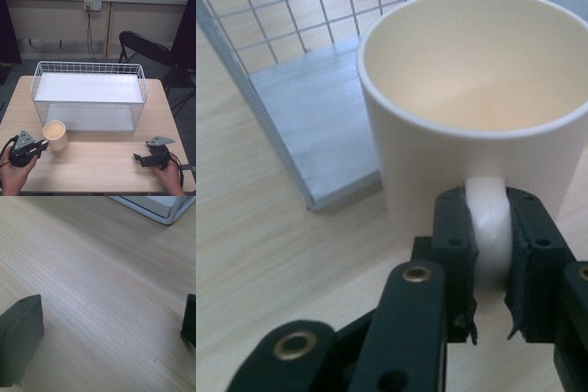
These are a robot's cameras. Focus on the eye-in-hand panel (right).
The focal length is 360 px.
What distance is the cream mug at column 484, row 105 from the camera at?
18.7 cm
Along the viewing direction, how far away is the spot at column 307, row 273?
21.7 cm
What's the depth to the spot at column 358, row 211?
23.7 cm
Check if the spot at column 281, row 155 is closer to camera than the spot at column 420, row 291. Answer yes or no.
no
